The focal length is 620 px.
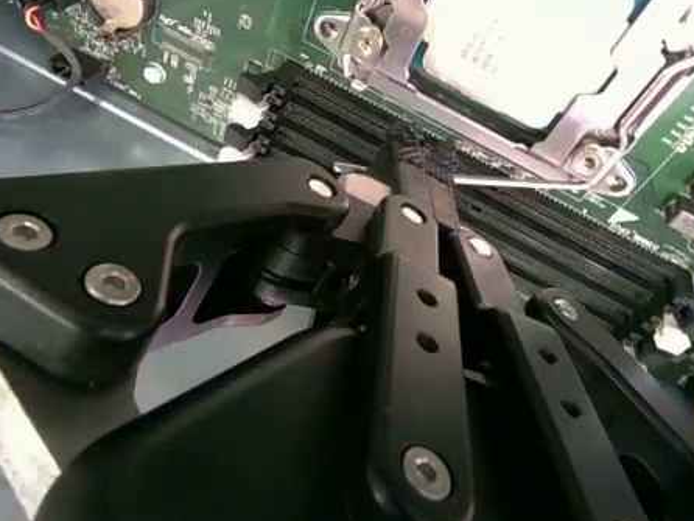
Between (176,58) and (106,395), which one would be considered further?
(176,58)

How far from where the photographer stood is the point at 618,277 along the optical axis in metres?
0.194

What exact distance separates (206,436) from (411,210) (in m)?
0.070

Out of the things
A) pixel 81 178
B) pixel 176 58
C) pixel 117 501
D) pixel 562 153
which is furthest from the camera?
pixel 176 58

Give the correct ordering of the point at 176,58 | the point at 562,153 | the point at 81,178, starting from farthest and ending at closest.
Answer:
the point at 176,58
the point at 562,153
the point at 81,178

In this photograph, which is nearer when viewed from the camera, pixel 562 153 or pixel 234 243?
pixel 234 243

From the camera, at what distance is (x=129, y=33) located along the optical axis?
0.645ft

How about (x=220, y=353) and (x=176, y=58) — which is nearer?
(x=220, y=353)

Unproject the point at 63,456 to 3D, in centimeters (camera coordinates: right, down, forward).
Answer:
(-2.8, 2.0, 6.4)

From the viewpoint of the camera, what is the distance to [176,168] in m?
0.096

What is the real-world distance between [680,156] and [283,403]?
140 millimetres

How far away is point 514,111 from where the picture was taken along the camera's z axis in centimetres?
16.3

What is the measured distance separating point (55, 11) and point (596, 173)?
0.173 metres

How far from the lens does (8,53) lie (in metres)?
0.216

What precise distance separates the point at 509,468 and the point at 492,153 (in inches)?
4.73

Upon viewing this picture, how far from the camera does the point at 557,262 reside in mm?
200

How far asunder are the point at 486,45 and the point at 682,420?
0.324 feet

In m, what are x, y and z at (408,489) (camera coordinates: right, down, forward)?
(0.006, 0.022, 0.061)

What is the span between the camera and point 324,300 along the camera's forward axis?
0.375 ft

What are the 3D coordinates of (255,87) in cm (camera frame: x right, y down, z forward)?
(-2.6, -5.0, 17.5)

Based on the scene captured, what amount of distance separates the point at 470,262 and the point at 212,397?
6.3 centimetres

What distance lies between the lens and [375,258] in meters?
0.102

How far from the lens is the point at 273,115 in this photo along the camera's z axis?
0.609 ft
